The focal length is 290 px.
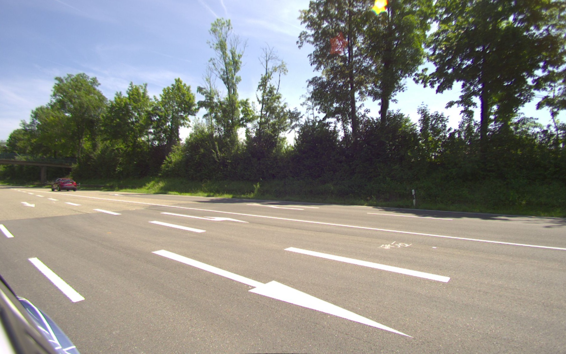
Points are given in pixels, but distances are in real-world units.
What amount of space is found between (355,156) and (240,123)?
1393cm

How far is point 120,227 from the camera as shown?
354 inches

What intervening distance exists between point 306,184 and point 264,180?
4973 millimetres

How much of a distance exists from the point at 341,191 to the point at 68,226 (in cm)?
1556

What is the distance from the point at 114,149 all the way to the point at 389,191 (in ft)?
144

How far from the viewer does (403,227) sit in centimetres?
843

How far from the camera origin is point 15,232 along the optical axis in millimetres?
8401

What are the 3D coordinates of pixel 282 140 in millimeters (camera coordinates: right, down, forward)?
(331, -3187, 27379)

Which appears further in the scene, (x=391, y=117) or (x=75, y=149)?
(x=75, y=149)

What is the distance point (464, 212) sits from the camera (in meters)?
12.9

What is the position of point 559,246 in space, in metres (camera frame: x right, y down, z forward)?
(5.73, 1.39, 6.01)

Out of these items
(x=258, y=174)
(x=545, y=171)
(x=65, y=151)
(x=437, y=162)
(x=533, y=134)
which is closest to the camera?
(x=545, y=171)

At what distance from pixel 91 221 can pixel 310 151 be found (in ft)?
56.5

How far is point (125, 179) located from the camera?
45.4 m

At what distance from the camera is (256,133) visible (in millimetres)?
28796

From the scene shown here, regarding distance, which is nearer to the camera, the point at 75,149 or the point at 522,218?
the point at 522,218

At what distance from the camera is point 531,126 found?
16483mm

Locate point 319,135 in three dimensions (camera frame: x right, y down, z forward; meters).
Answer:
(3.41, -3.27, 24.31)

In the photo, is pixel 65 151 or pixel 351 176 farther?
pixel 65 151

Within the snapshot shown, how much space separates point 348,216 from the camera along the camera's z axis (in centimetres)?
1067

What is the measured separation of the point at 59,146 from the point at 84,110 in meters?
14.3

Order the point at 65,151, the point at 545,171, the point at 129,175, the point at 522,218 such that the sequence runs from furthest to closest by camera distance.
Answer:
the point at 65,151
the point at 129,175
the point at 545,171
the point at 522,218

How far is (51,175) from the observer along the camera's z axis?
71571 mm
